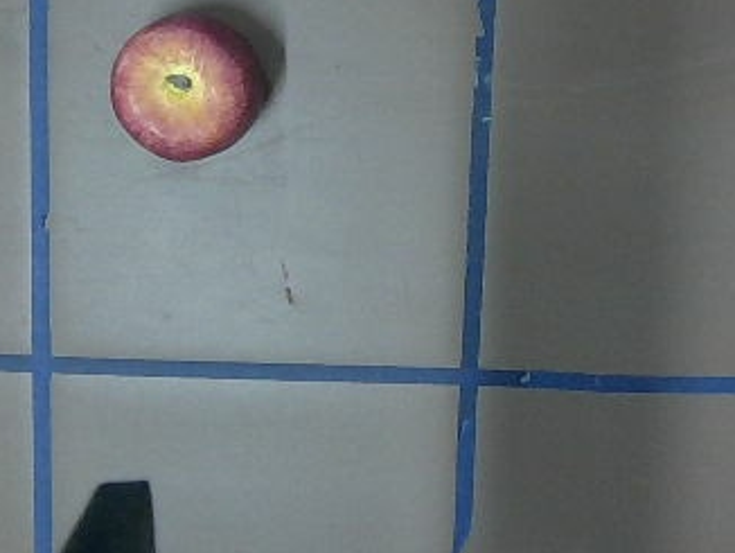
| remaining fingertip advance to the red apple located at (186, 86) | 34.6cm |
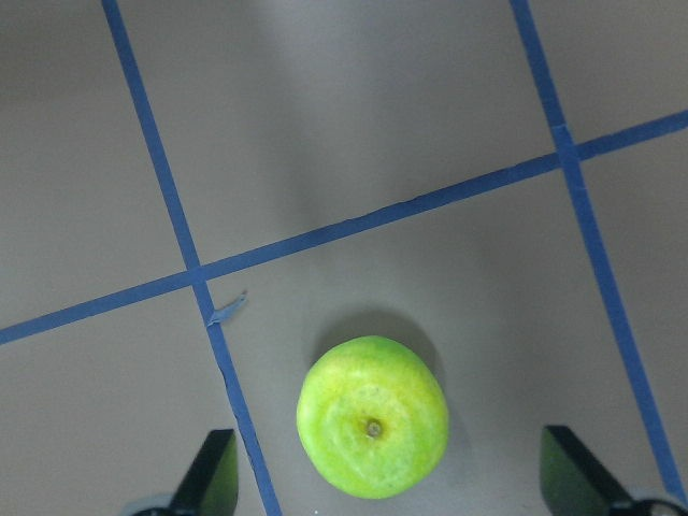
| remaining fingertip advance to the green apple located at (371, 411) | 8.0cm |
